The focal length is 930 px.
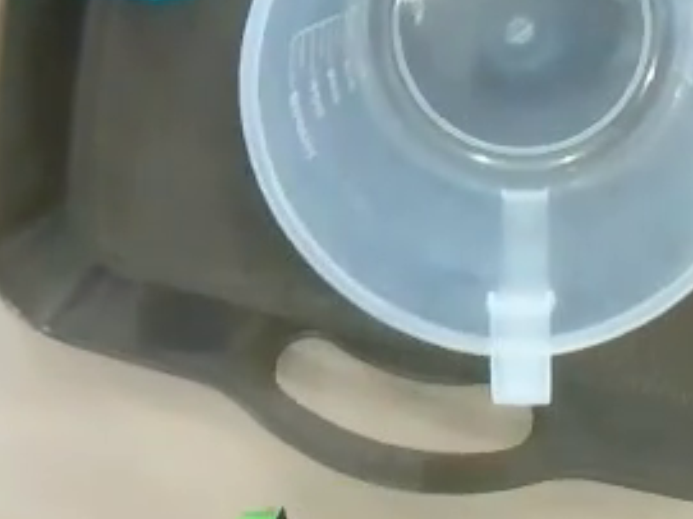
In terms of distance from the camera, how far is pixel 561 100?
0.264 metres

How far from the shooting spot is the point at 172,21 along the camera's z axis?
0.913ft

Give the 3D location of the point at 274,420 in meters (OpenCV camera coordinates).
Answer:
(-0.023, 0.050, 0.288)

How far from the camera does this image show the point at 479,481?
28.0 centimetres

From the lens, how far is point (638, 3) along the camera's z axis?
249mm

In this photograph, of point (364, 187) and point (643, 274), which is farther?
point (364, 187)

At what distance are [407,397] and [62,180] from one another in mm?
137

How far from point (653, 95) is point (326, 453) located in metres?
0.146

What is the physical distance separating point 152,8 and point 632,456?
0.207 meters

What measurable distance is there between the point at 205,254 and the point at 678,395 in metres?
0.163

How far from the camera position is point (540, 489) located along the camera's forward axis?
318 millimetres

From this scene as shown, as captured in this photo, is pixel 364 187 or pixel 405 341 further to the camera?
pixel 405 341

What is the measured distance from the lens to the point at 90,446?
348mm

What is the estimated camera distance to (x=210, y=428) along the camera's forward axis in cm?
33.4

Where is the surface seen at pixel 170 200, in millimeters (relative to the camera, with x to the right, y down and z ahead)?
(-58, -19, 300)

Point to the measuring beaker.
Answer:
(512,88)

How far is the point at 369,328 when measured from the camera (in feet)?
0.994

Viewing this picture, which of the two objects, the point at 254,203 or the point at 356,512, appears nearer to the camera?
the point at 254,203
